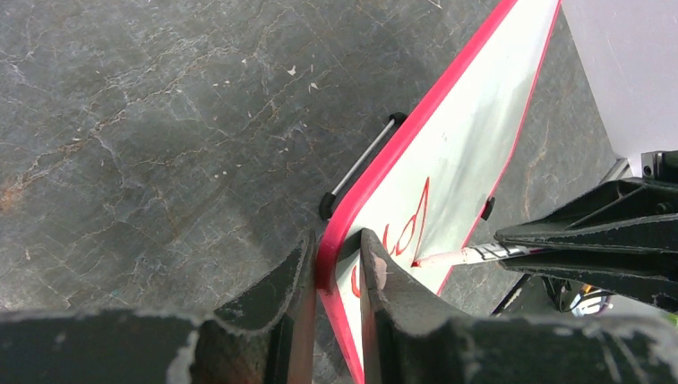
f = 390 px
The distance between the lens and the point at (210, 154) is three hundred ten millimetres.
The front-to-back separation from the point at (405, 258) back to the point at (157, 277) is sixty millimetres.
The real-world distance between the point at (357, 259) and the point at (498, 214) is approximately four hundred forty-seven millimetres.
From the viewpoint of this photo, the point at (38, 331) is thirty-four millimetres away.
